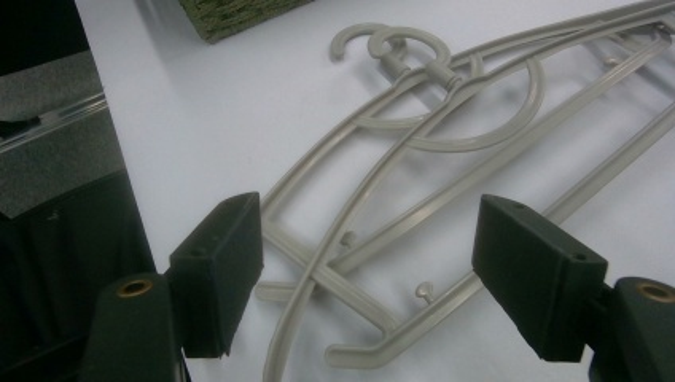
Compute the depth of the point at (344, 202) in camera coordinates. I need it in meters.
The point at (344, 202) sits about 0.227 meters away.
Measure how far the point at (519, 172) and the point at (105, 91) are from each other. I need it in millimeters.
~338 millimeters
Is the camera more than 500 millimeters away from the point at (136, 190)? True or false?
False.
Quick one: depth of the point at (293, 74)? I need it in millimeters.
Maybe 290 millimeters.
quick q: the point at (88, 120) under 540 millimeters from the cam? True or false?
False.
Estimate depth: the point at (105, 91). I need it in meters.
I'd say 0.299 meters.
